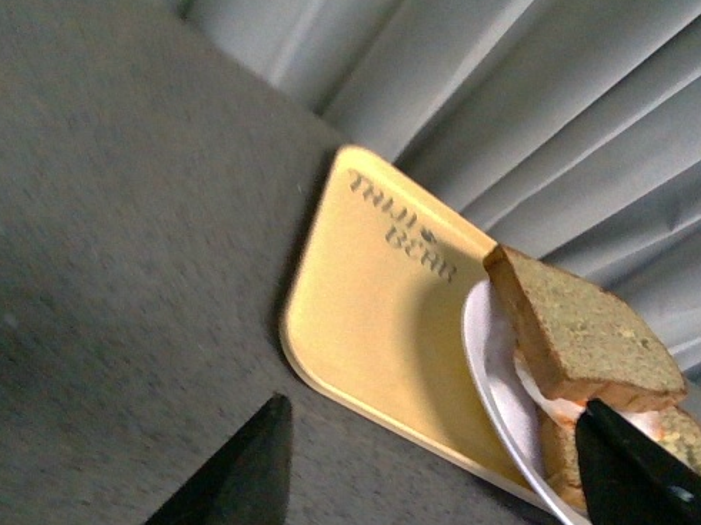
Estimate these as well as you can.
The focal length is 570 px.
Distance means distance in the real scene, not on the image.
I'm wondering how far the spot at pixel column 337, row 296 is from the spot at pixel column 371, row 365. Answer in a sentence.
The estimated distance from the spot at pixel column 337, row 296 to the spot at pixel column 371, row 365 is 5.4 centimetres.
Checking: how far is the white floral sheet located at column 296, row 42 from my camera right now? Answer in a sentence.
I don't see the white floral sheet anywhere in the frame.
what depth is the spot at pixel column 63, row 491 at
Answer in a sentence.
Relative to the camera, the spot at pixel column 63, row 491 sits at a depth of 20.8 centimetres.
